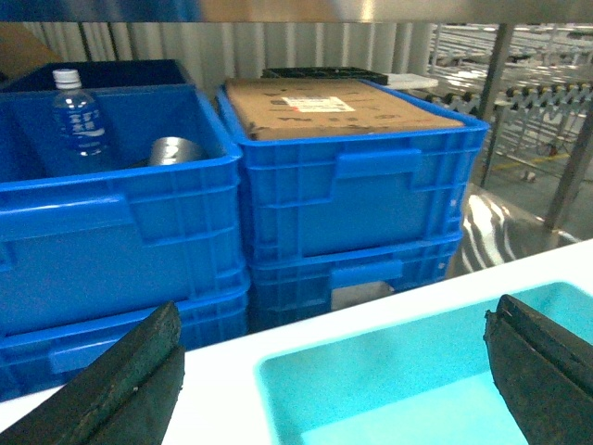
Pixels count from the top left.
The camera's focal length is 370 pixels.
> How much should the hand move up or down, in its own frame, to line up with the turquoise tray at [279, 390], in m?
It's 0.190 meters down.
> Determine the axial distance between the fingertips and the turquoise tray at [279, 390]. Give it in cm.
Roughly 11.6 centimeters ahead of the tips.
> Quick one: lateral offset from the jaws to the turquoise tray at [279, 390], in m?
Looks like 0.027 meters to the left.
